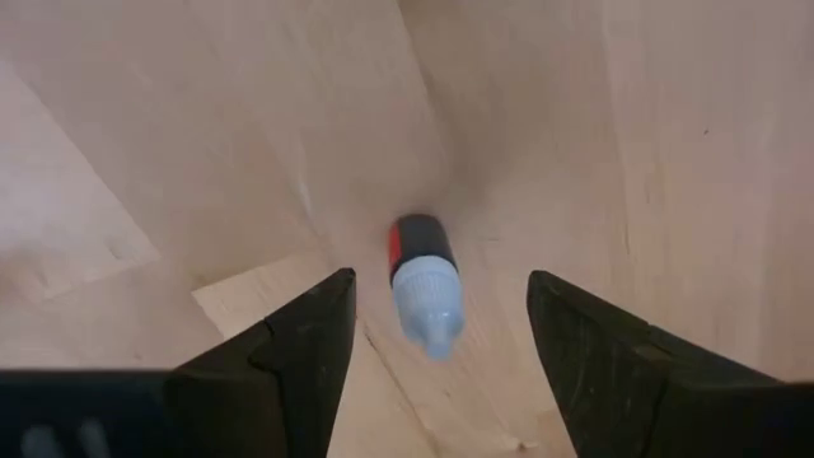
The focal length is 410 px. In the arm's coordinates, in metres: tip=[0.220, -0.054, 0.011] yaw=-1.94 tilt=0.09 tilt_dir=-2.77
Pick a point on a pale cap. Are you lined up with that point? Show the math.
Pale cap: at (422, 283)
Where the gripper would land: (446, 299)
Error right in the picture ~ -0.007 m
Error up in the picture ~ 0.009 m
Picture right, in the arm's axes = (cos(yaw), sin(yaw)) = (cos(-1.94), sin(-1.94)) = (-0.361, -0.933)
Picture up, in the arm's axes = (-sin(yaw), cos(yaw)) = (0.933, -0.361)
Move = error right * picture right + error up * picture up = -0.007 * (-0.361, -0.933) + 0.009 * (0.933, -0.361) = (0.011, 0.003) m
Goal = tip + move = (0.220, -0.054) + (0.011, 0.003) = (0.231, -0.051) m
Length of the move = sqrt(0.011**2 + 0.003**2) = 0.011 m
Lined up (within 0.02 m)? 0.011 < 0.02, so yes
